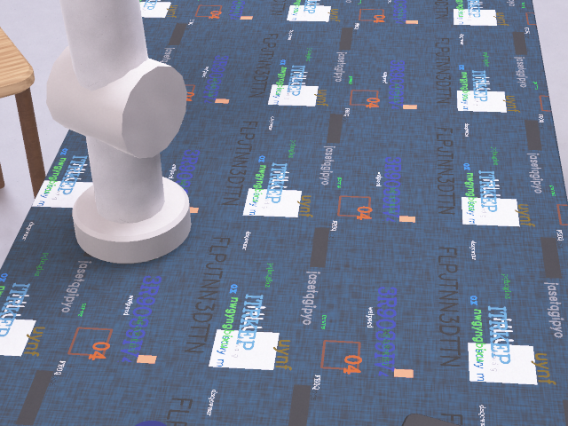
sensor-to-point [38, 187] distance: 205.3 cm
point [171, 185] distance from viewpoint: 117.1 cm
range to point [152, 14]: 158.2 cm
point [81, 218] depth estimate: 112.7 cm
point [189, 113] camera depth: 135.9 cm
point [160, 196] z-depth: 112.8 cm
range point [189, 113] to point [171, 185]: 21.0 cm
